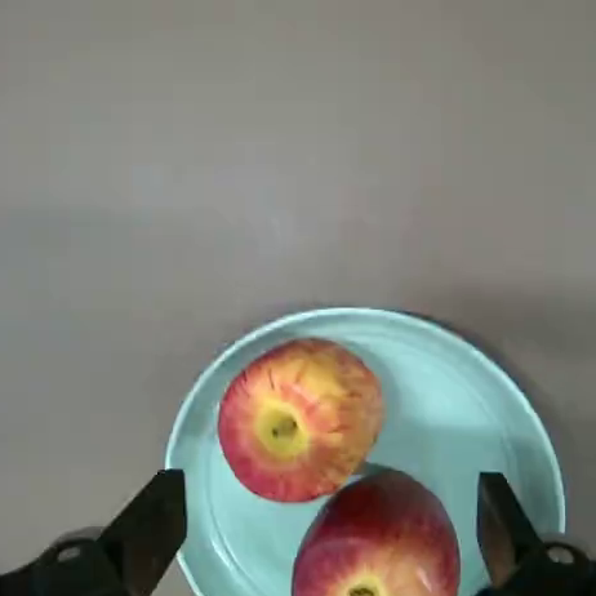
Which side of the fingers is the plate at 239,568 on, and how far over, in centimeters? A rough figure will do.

Looks like 6 centimeters to the left.

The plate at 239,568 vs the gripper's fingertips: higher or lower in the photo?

In the photo, the plate at 239,568 appears lower than the gripper's fingertips.

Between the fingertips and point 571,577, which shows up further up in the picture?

The fingertips are further up in the picture.

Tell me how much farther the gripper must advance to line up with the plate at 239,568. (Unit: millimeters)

The plate at 239,568 is 103 millimeters ahead.

